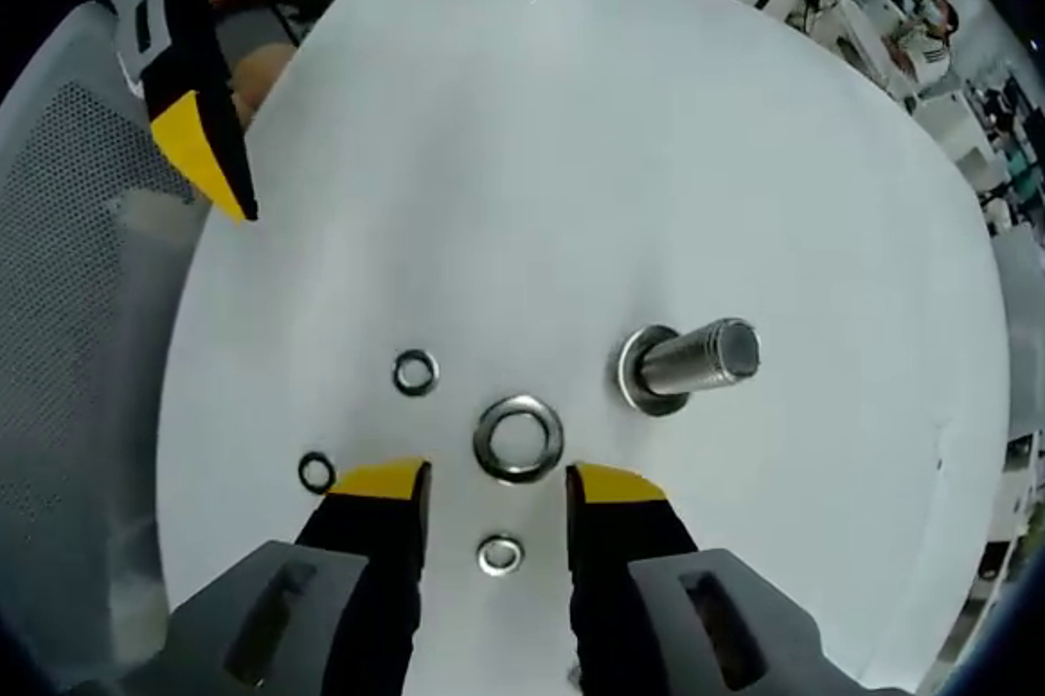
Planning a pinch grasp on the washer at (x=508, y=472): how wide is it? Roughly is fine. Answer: 3 centimeters
